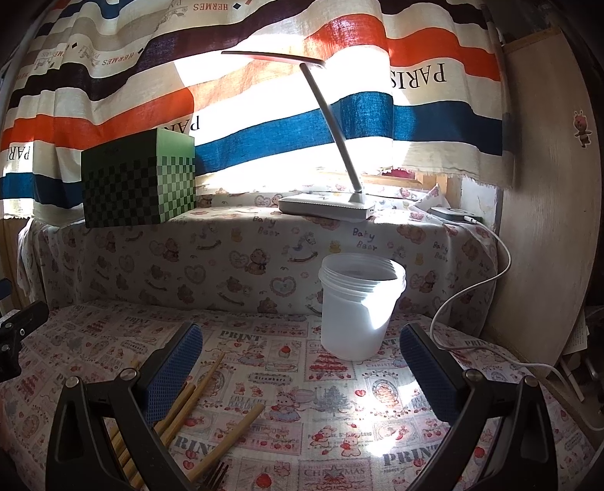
- the point at column 184, row 125 depth (from camera): 38.7 centimeters
- the green checkered box located at column 138, row 181 distance from viewpoint: 25.8 centimeters
- depth difference (the white desk lamp located at column 329, row 206 farther than the translucent white plastic cup located at column 358, row 308): 8.0 centimeters
- closer to viewer the point at column 323, row 426 vs the raised shelf located at column 225, row 242: The point at column 323, row 426
- the point at column 176, row 244 distance from lens: 30.8 centimeters
